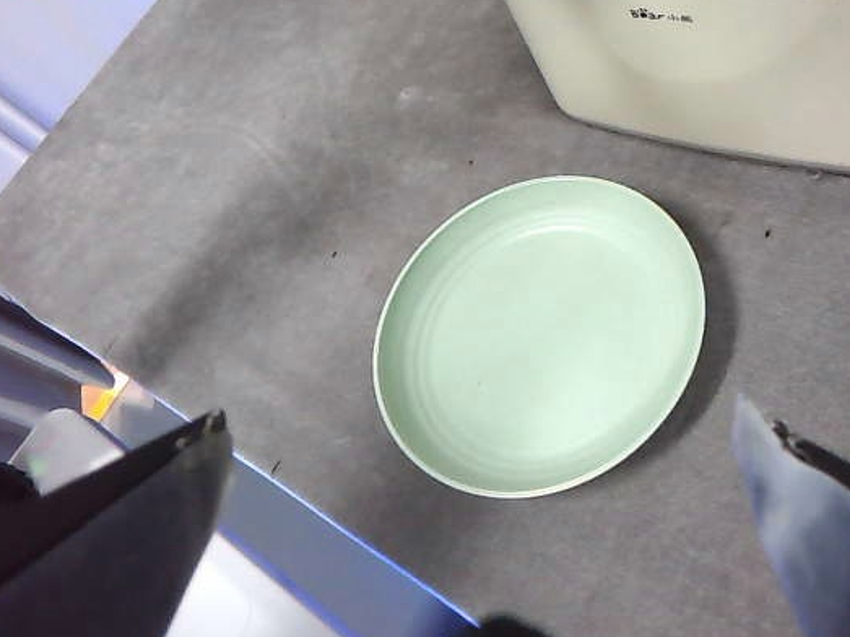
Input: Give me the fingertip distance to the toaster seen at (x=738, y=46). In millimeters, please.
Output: 274 mm.
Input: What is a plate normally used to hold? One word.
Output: Food
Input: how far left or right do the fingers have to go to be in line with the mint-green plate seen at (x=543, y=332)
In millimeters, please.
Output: 32 mm to the right.
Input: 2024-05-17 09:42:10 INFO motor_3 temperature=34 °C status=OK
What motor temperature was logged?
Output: The logged motor temperature was 34 °C.
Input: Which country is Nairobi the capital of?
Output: Nairobi is the capital of Kenya.
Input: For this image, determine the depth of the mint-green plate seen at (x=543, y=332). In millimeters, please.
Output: 429 mm.
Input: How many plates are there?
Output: There is one plate.
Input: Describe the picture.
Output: A round, pale green dish sits on a grey surface near a cream-coloured appliance, with two gripper fingers at the lower edges.
